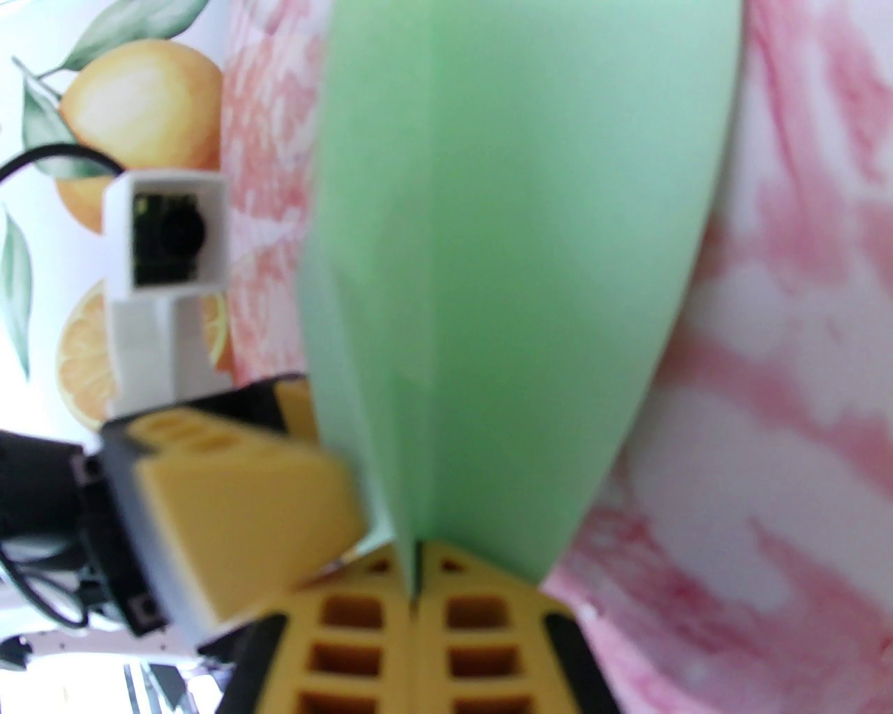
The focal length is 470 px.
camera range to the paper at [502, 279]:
8 cm
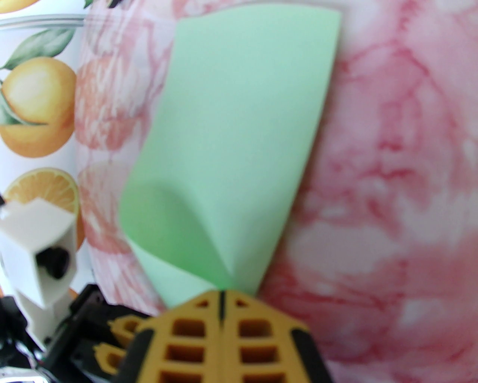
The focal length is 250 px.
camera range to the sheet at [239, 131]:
9 cm
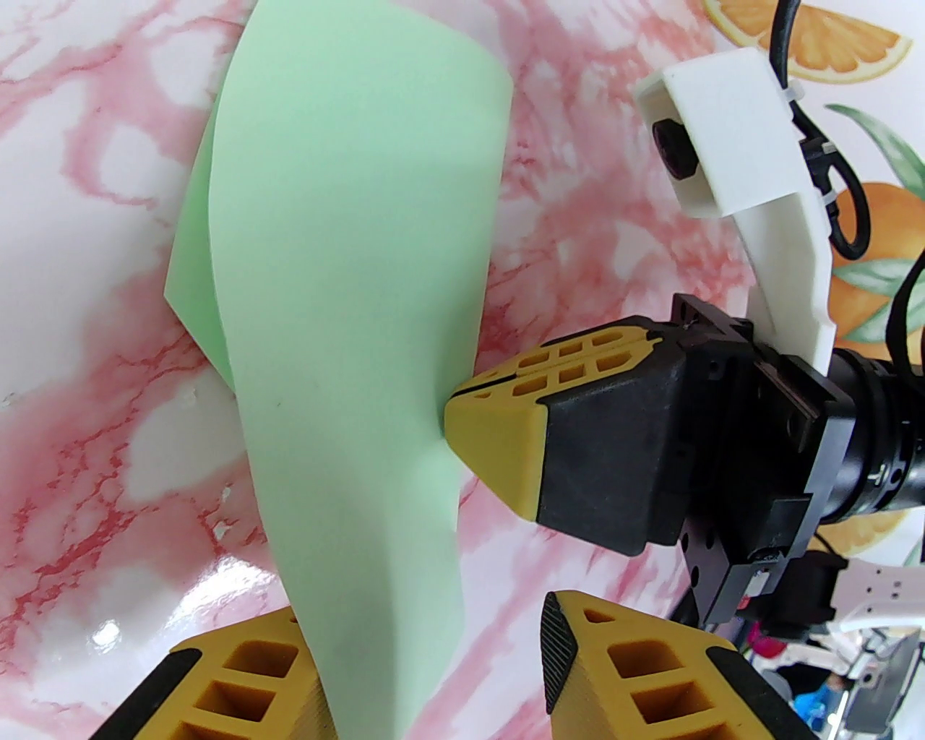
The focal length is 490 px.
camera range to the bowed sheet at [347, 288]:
13 cm
